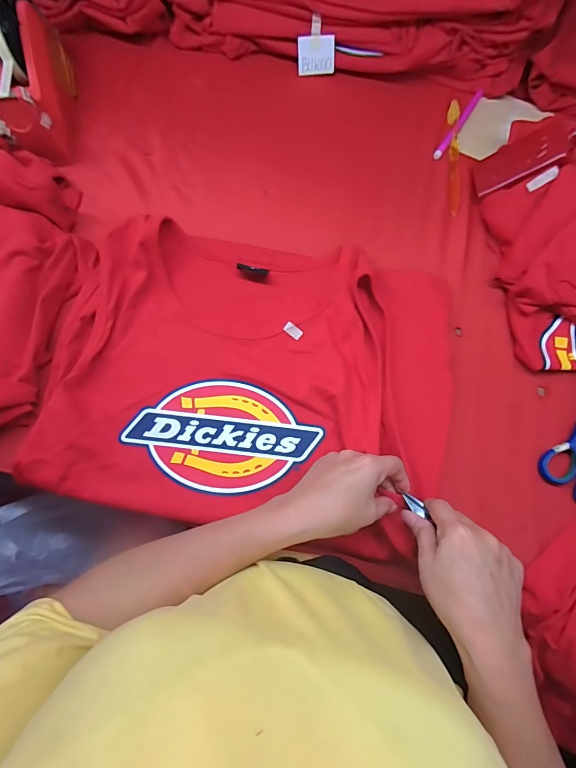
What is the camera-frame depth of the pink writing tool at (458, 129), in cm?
53.1
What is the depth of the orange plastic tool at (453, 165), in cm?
51.6
